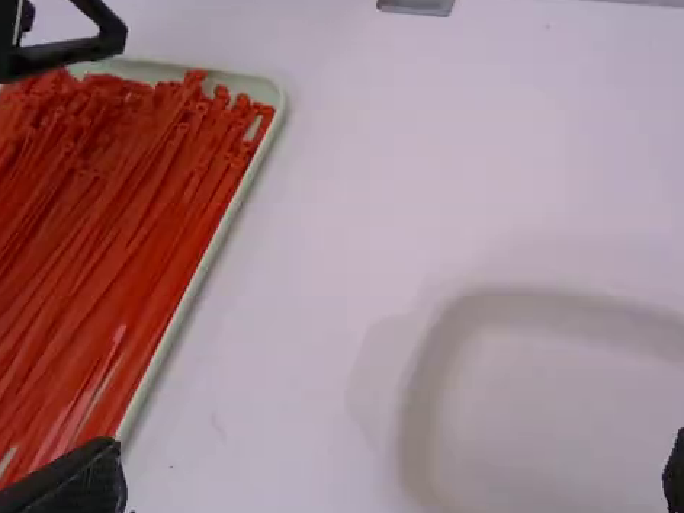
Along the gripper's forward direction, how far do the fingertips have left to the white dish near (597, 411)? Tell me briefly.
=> Around 0.165 m to go.
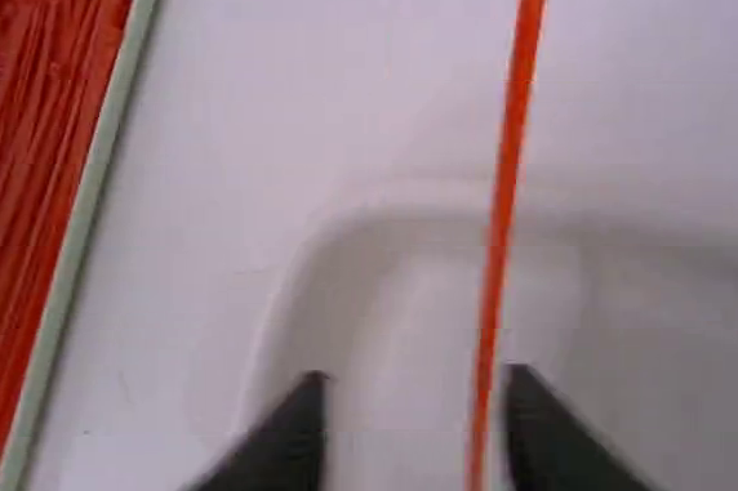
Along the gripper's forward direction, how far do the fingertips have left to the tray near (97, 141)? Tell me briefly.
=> Around 0.177 m to go.
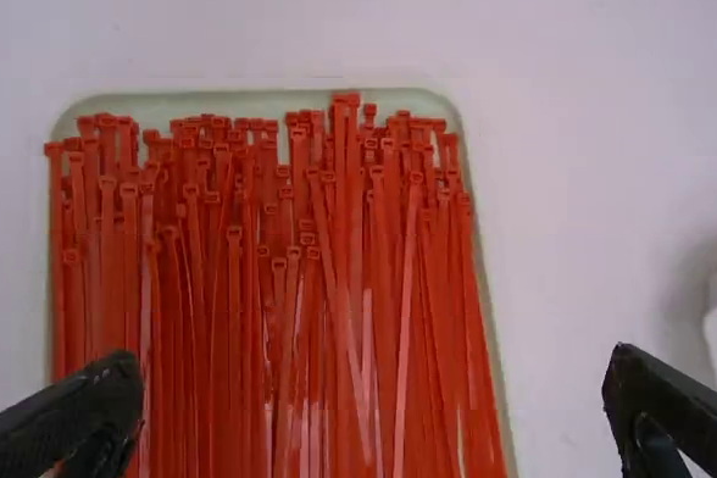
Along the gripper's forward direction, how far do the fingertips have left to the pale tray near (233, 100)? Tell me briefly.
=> Around 0.239 m to go.
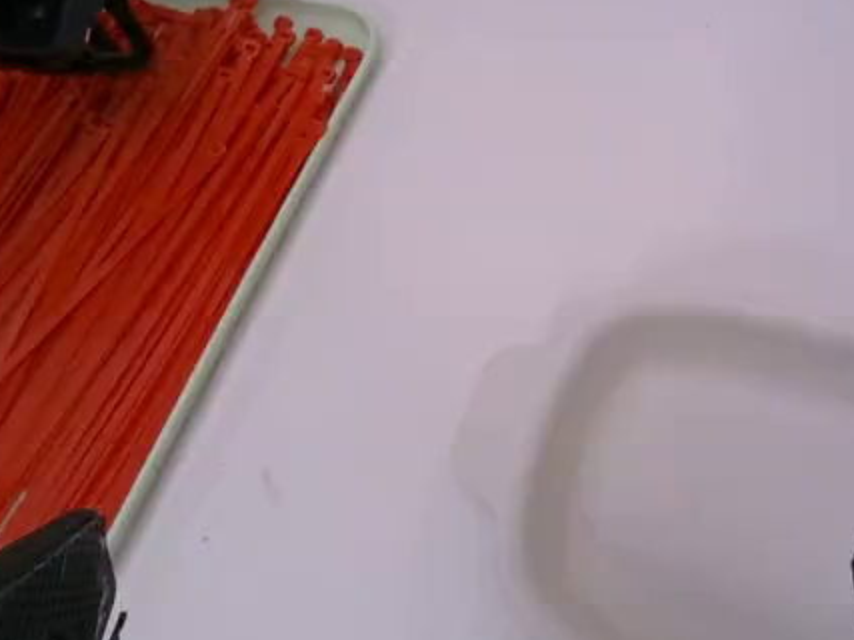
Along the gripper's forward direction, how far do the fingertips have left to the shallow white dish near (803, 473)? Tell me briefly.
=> Around 0.165 m to go.
